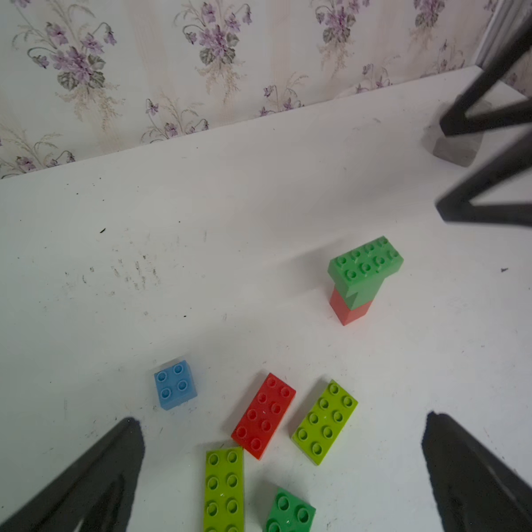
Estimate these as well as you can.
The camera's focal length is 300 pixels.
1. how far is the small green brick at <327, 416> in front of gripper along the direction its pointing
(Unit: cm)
Something like 12.5 cm.
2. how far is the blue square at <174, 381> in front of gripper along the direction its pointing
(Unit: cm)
Something like 14.8 cm.
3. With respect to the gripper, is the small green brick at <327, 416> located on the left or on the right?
Right for the small green brick at <327, 416>.
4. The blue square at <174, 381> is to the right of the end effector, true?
No
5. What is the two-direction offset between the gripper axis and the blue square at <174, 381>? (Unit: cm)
Move the gripper 10.9 cm left and 14.1 cm down.
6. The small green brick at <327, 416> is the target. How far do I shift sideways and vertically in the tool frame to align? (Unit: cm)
It's 3.9 cm right and 15.8 cm down.
